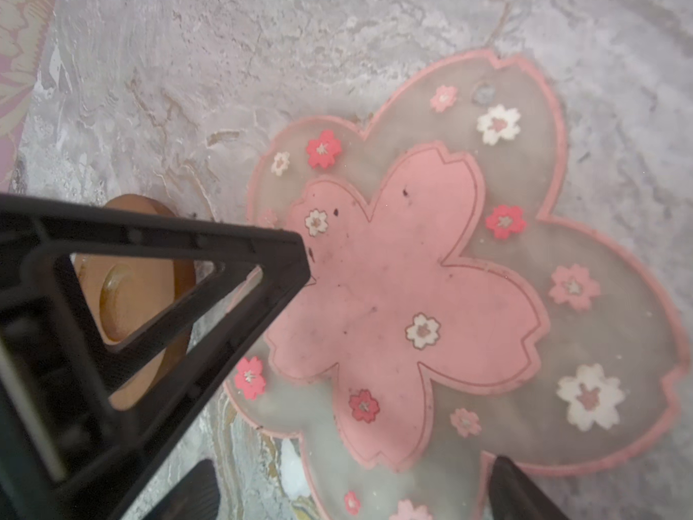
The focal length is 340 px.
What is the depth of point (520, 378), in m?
0.10
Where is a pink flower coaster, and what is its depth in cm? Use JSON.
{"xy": [415, 301], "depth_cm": 11.3}
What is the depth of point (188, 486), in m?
0.08
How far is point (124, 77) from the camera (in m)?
0.22
